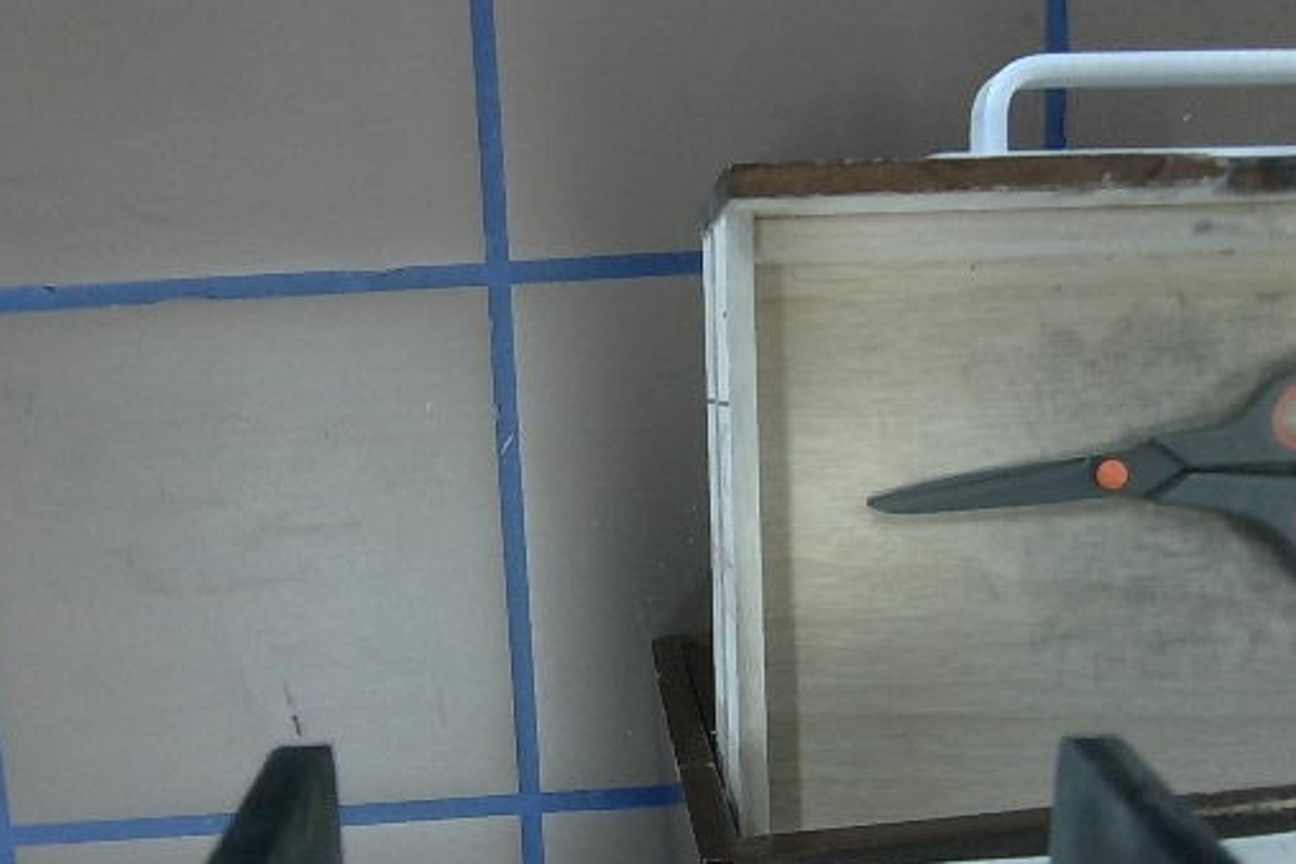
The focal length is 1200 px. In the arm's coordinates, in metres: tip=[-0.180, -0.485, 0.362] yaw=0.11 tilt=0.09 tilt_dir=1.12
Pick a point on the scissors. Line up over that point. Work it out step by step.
Scissors: pixel (1274, 466)
Where the gripper would land: (619, 439)
Error right in the picture ≈ 0.217 m
Error up in the picture ≈ 0.002 m
Picture right, in the arm's axes = (cos(yaw), sin(yaw)) = (cos(0.11), sin(0.11)) = (0.994, 0.110)
Picture up, in the arm's axes = (-sin(yaw), cos(yaw)) = (-0.110, 0.994)
Move = error right · picture right + error up · picture up = 0.217 · (0.994, 0.110) + 0.002 · (-0.110, 0.994) = (0.215, 0.026) m
Goal = tip + move = (-0.180, -0.485) + (0.215, 0.026) = (0.035, -0.459) m
Length of the move = √(0.215² + 0.026²) = 0.217 m
Lined up before moving (within 0.02 m)? 0.217 ≥ 0.02, so no
